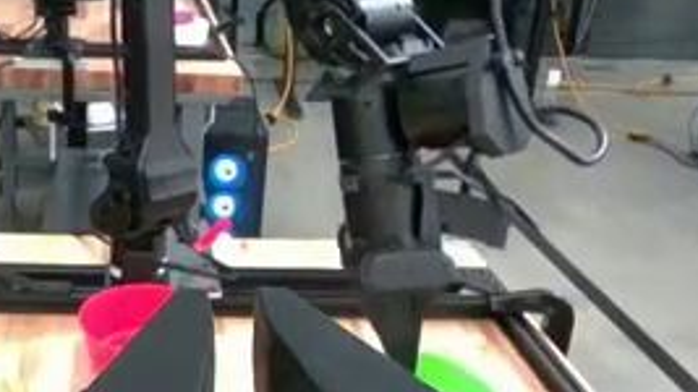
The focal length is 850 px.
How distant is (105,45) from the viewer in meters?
1.601

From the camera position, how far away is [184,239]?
828 mm

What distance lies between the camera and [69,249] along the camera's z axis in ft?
2.803

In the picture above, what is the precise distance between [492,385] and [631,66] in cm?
370.4

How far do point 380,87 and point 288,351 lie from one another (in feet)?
1.688

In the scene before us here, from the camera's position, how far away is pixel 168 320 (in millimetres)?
92

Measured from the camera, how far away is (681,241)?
3053 mm

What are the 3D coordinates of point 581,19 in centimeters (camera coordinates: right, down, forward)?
(98.5, -77.7, 402.1)

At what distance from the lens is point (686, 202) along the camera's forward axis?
342.0 centimetres

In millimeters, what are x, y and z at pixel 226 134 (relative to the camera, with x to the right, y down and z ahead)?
(-300, -148, 2030)

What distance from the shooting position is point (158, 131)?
778 millimetres

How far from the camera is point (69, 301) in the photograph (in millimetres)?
761

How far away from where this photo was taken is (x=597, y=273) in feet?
9.041

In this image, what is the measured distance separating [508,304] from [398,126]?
307 mm

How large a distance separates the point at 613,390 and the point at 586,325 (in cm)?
31.0

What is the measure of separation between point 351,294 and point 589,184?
276.5 centimetres

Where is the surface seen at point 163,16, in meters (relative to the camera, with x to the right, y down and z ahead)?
(-0.169, -0.162, 0.753)
